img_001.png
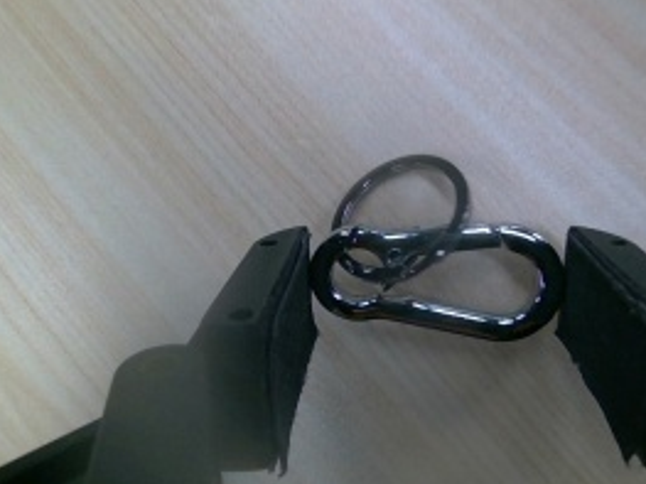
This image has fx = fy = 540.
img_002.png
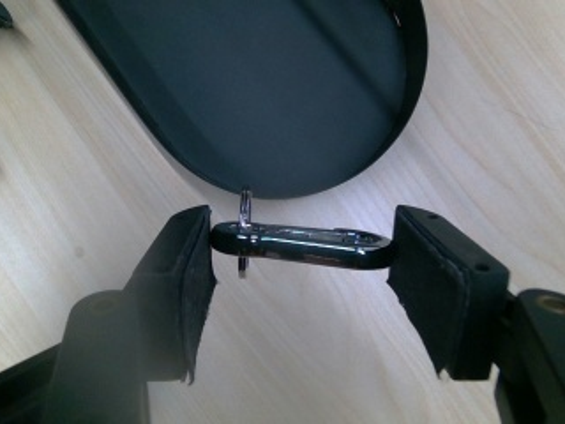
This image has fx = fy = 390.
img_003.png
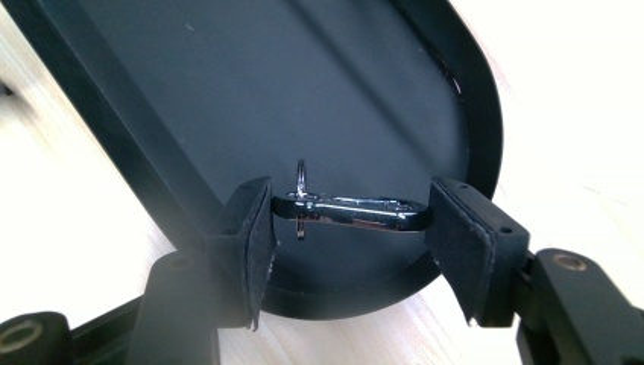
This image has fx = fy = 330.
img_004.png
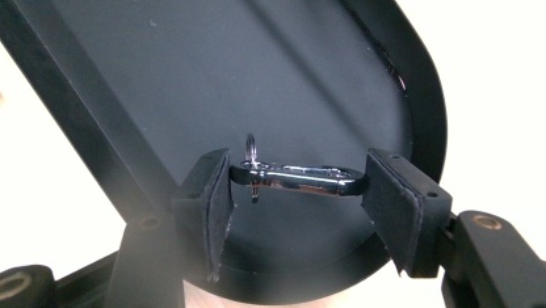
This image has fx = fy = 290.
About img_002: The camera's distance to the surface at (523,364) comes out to 0.065 metres.
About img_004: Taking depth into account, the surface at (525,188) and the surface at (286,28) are 0.162 metres apart.
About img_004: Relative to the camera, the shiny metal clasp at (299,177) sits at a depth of 0.094 metres.
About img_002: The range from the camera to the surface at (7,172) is 0.220 metres.
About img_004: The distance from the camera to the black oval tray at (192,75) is 0.153 metres.
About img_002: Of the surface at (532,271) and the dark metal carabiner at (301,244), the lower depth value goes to the dark metal carabiner at (301,244).
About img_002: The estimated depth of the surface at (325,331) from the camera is 0.223 metres.
